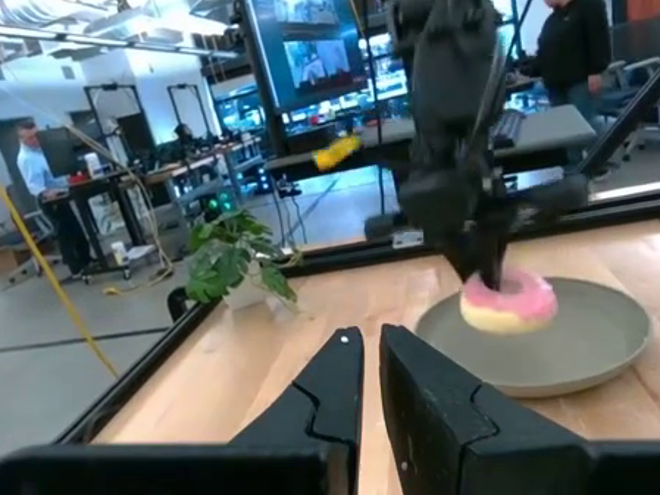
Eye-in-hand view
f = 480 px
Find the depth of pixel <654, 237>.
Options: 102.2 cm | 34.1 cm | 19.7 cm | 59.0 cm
59.0 cm
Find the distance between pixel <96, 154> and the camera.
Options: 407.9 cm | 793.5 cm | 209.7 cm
407.9 cm
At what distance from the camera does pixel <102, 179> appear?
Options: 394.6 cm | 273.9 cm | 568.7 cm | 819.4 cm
394.6 cm
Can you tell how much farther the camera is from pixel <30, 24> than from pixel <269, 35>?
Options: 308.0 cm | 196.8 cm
308.0 cm
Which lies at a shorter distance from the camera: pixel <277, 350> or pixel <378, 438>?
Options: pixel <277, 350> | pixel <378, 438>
pixel <378, 438>
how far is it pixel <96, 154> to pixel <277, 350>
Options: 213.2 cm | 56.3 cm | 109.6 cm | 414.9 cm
414.9 cm
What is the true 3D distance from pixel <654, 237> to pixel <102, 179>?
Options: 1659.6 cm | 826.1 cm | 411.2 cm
411.2 cm
